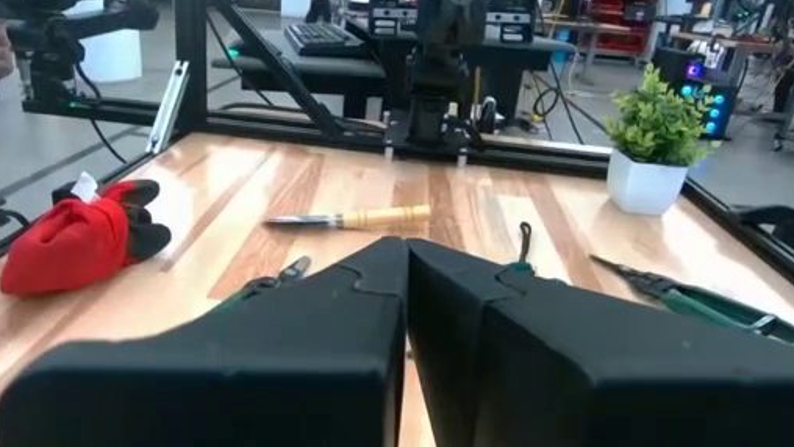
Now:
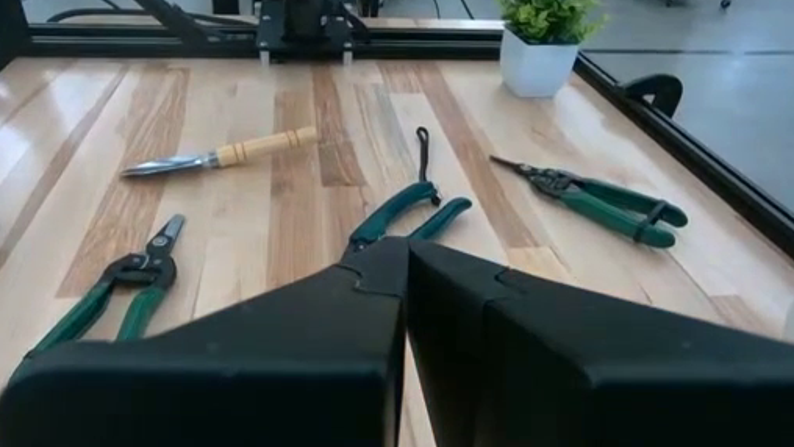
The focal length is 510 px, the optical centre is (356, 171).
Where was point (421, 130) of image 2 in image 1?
[524, 225]
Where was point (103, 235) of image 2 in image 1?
[245, 261]
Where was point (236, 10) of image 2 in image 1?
[364, 117]
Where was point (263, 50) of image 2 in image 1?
[388, 147]
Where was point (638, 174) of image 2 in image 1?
[751, 293]
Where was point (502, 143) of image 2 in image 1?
[603, 246]
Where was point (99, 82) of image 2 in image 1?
[251, 155]
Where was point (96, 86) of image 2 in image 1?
[249, 158]
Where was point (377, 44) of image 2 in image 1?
[490, 153]
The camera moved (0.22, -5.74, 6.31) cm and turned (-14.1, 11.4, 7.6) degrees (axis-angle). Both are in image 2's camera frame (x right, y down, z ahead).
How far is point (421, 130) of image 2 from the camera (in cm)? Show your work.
Same point in image 1: (524, 225)
Lens distortion: small
With the camera's turn undone = (524, 225) rotated by (14.1, -11.4, -7.6) degrees = (415, 84)
Disparity in y = 84 - 130 = -46 px
Pixels from centre = 84 - 171 = -87 px
Depth = (focal length * move down - pixels from centre * move ahead) / disparity = (510 * (-5.74) - (-87) * 6.31) / (-46) = (-2927.4 - (-548.97)) / (-46) = -2378.43 / (-46) = 51.7 cm
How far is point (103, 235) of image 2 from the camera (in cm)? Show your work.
Same point in image 1: (245, 261)
Lens distortion: small
With the camera's turn undone = (245, 261) rotated by (14.1, -11.4, -7.6) degrees = (141, 158)
Disparity in y = 158 - 235 = -77 px
Pixels from centre = 158 - 171 = -13 px
Depth = (focal length * move down - pixels from centre * move ahead) / disparity = (510 * (-5.74) - (-13) * 6.31) / (-77) = (-2927.4 - (-82.03)) / (-77) = -2845.37 / (-77) = 37.0 cm
